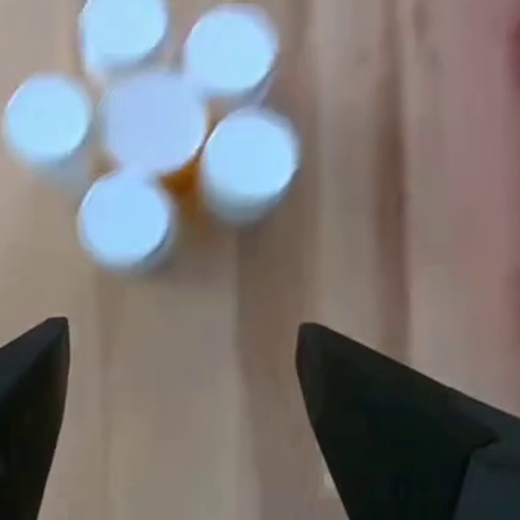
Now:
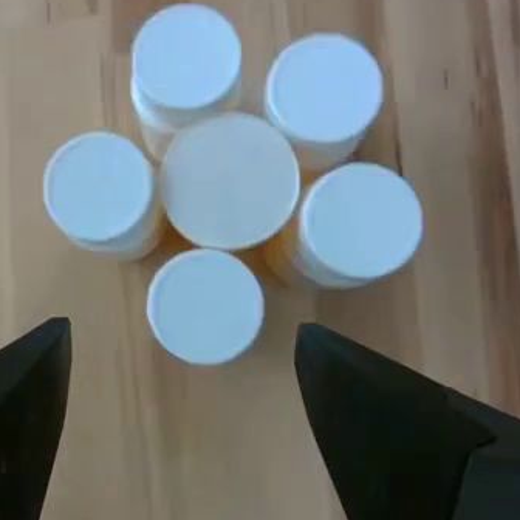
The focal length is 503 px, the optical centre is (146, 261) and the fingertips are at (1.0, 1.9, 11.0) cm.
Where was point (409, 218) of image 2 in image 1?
[285, 149]
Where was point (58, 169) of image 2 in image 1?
[16, 100]
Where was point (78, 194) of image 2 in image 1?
[33, 118]
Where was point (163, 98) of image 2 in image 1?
[103, 49]
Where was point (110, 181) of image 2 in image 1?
[57, 111]
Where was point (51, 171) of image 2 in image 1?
[12, 101]
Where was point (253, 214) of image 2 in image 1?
[169, 144]
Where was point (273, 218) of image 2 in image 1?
[185, 148]
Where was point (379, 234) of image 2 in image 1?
[264, 160]
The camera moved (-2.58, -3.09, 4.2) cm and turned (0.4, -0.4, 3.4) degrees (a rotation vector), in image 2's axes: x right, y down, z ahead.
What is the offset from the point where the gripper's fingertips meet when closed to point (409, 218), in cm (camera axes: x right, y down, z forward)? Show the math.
Match in image 1: (285, 149)
Lens distortion: small
Corrected for the turn = (285, 149) rotated by (-0.4, 0.4, -3.4) degrees = (282, 144)
Disparity in x = 282 - 409 = -127 px
Pixels from centre = 282 - 146 = 136 px
Depth = (focal length · move right - pixels from centre · move ahead) / disparity = (503 · (-2.58) - 136 · 4.2) / (-127) = (-1297.74 - 571.2) / (-127) = -1868.94 / (-127) = 14.7 cm
Right of the camera = (x - centre x) · depth / focal length = (409 - 146) · 14.7 / 503 = 7.7 cm
Down from the camera = (y - centre y) · depth / focal length = (218 - 261) · 14.7 / 503 = -1.3 cm
From the fingertips = (right, down, depth) - fingertips = (7.7, -1.3, 14.7) - (1.0, 1.9, 11.0) = (6.7, -3.2, 3.7) cm
Is that point where the fingertips would close? no
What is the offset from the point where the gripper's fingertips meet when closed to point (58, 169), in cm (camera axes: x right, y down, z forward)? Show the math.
Match in image 1: (16, 100)
Lens distortion: small
Corrected for the turn = (16, 100) rotated by (-0.4, 0.4, -3.4) degrees = (11, 112)
Disparity in y = 112 - 169 = -57 px
Pixels from centre = 112 - 261 = -149 px
Depth = (focal length · move down - pixels from centre · move ahead) / disparity = (503 · (-3.09) - (-149) · 4.2) / (-57) = (-1554.27 - (-625.8)) / (-57) = -928.47 / (-57) = 16.3 cm
Right of the camera = (x - centre x) · depth / focal length = (58 - 146) · 16.3 / 503 = -2.9 cm
Down from the camera = (y - centre y) · depth / focal length = (169 - 261) · 16.3 / 503 = -3.0 cm
From the fingertips = (right, down, depth) - fingertips = (-2.9, -3.0, 16.3) - (1.0, 1.9, 11.0) = (-3.9, -4.9, 5.3) cm
Is that point where the fingertips would close? no
